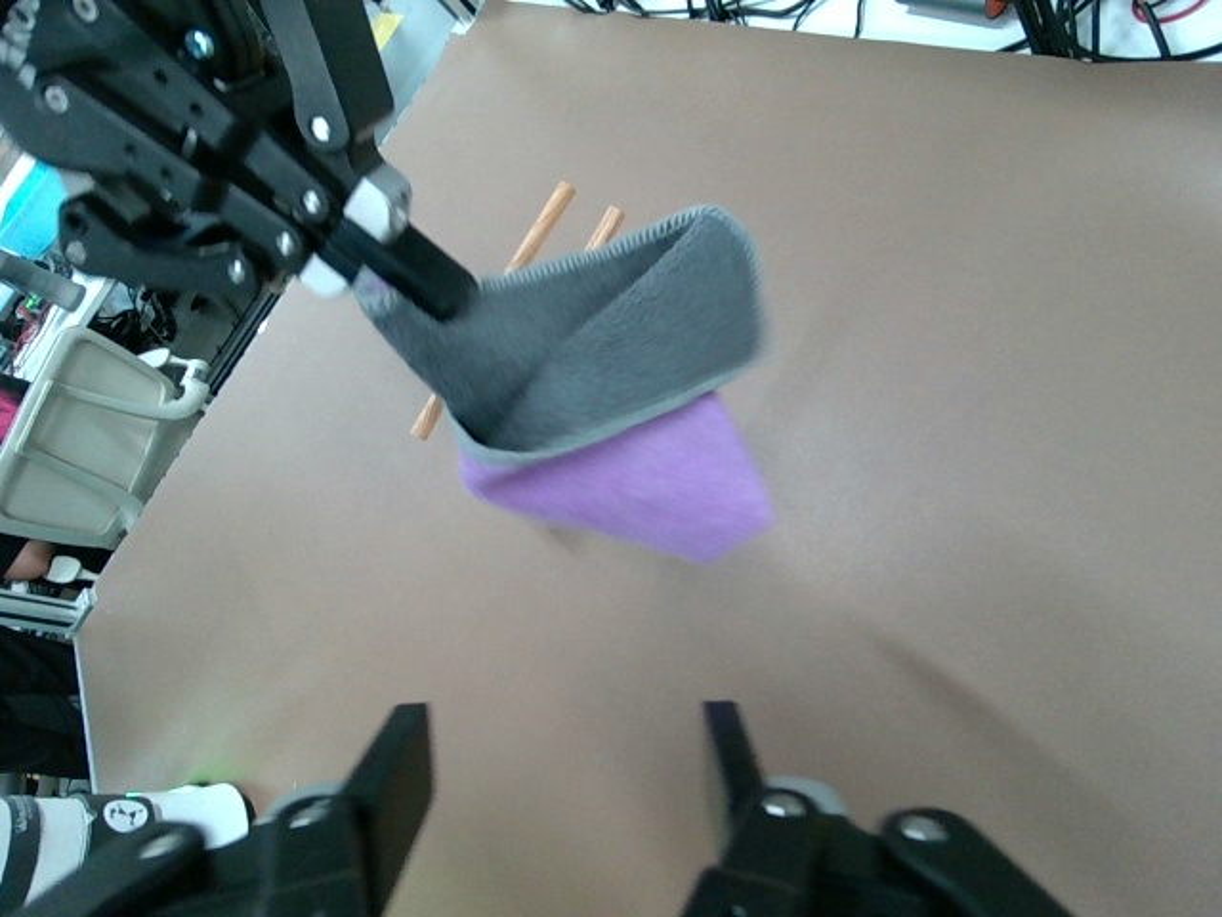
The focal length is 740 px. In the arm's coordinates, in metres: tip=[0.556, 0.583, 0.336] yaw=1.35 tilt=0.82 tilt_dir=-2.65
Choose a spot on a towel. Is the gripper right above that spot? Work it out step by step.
Towel: at (611, 383)
Spot straight below the gripper: (934, 785)
Offset right in the picture ≈ -0.012 m
Offset up in the picture ≈ 0.115 m
Picture right, in the arm's axes = (cos(yaw), sin(yaw)) = (cos(1.35), sin(1.35)) = (0.219, 0.976)
Picture up, in the arm's axes = (-sin(yaw), cos(yaw)) = (-0.976, 0.219)
Move = offset right · picture right + offset up · picture up = -0.012 · (0.219, 0.976) + 0.115 · (-0.976, 0.219) = (-0.115, 0.013) m
Target = tip + move = (0.556, 0.583) + (-0.115, 0.013) = (0.441, 0.596) m
Distance to move = √((-0.115)² + 0.013²) = 0.116 m
Lined up (within 0.02 m)? 0.116 ≥ 0.02, so no
